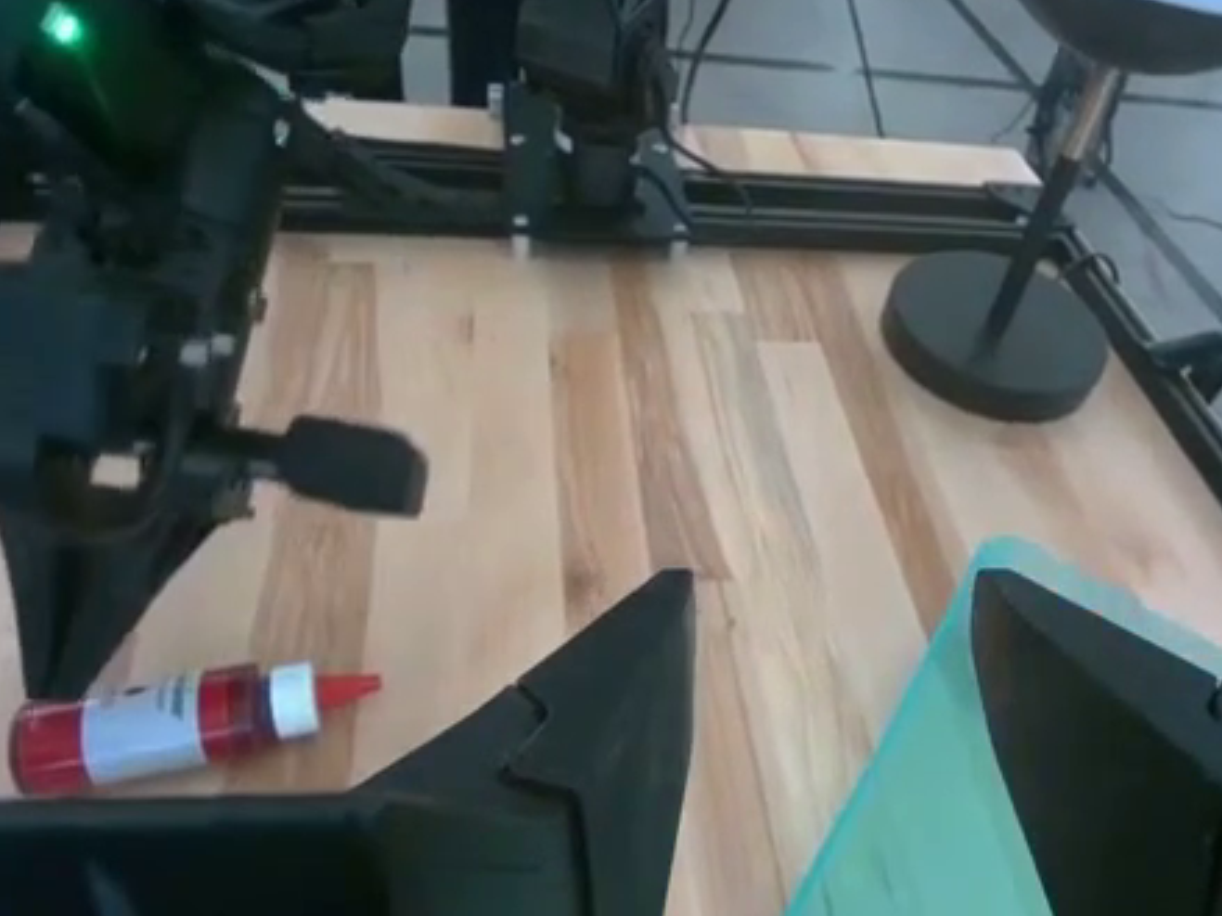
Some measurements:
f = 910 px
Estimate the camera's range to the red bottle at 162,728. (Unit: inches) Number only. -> 12.8
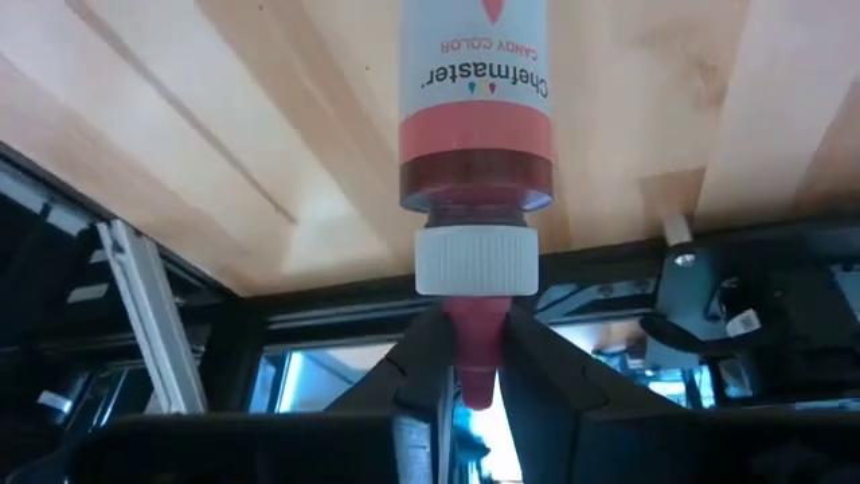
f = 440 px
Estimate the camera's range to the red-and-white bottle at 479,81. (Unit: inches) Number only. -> 3.5
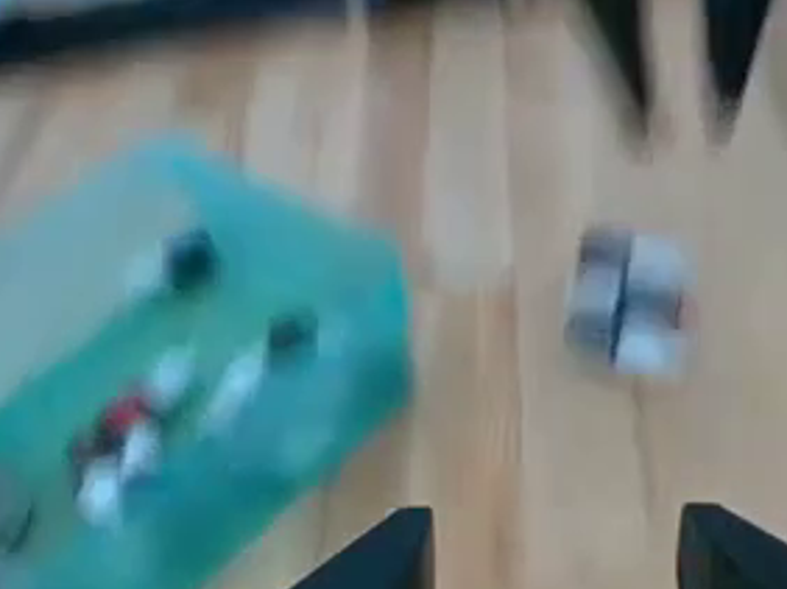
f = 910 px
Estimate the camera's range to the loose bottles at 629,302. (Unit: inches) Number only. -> 14.6
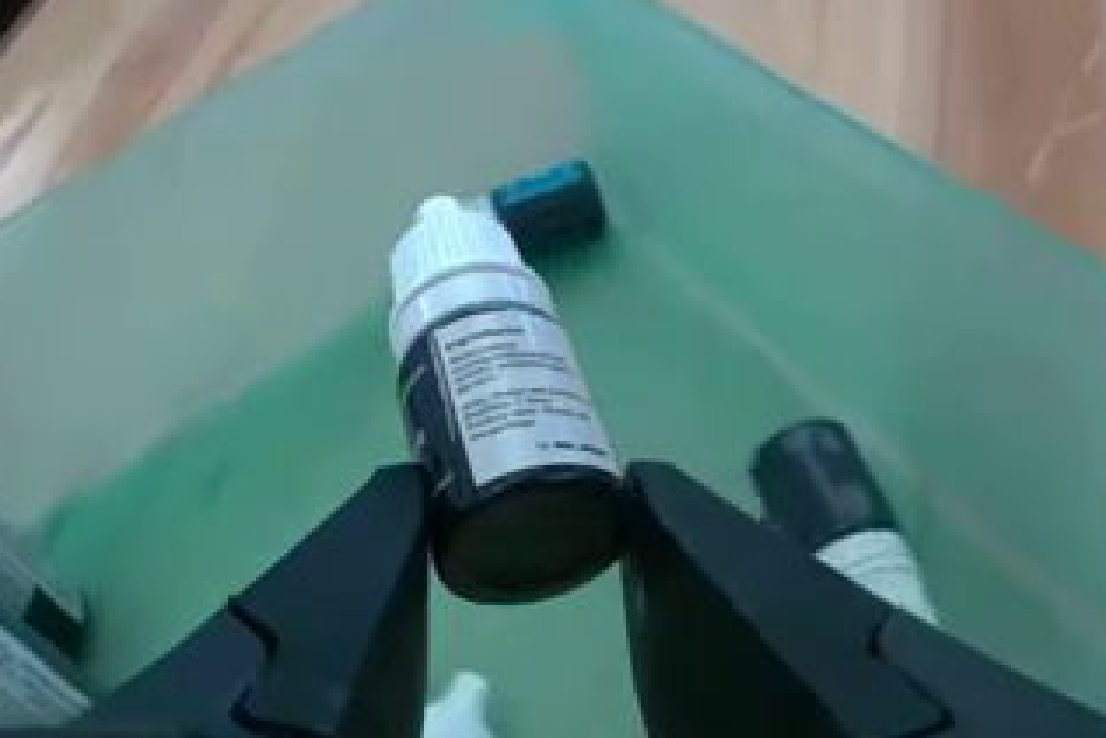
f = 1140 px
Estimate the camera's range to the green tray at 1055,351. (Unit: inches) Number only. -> 6.1
